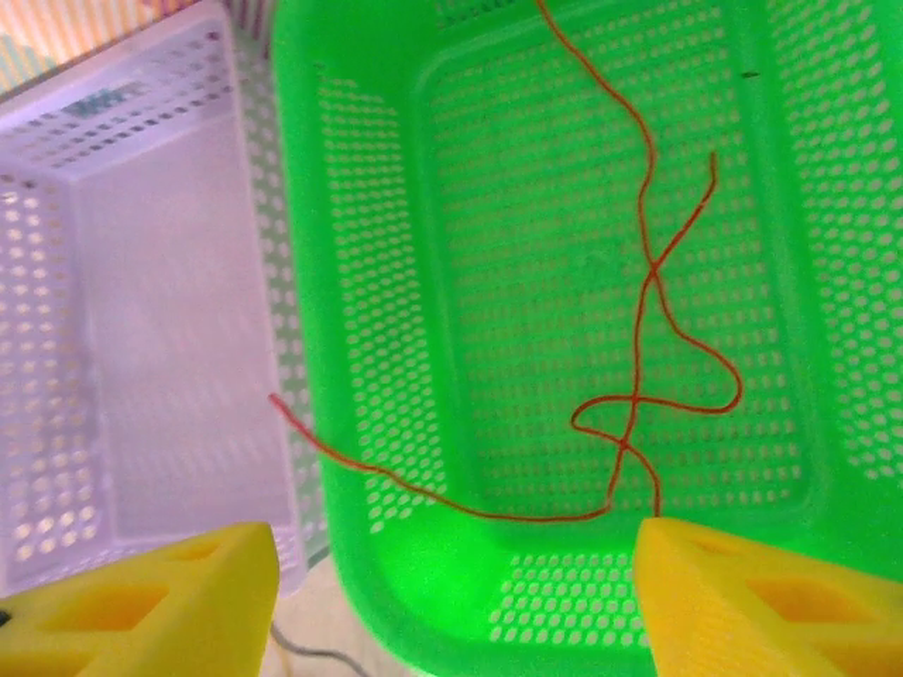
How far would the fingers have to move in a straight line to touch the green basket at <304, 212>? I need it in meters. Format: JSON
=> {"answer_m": 0.214}
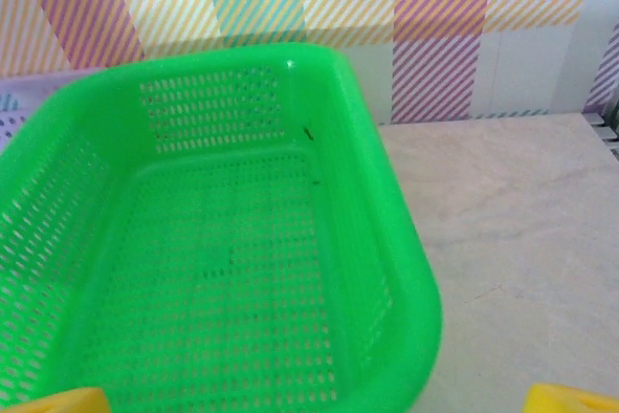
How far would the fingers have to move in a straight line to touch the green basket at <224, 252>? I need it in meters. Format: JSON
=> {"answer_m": 0.254}
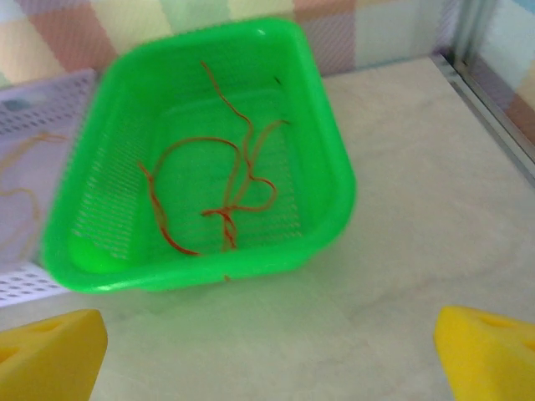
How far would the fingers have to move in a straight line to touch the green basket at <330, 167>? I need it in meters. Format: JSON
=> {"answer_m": 0.199}
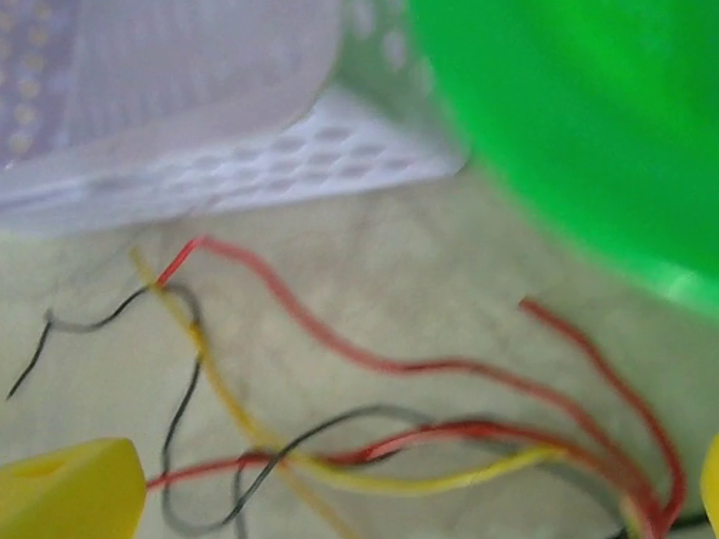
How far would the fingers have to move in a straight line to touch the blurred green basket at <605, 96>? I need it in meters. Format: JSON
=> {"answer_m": 0.063}
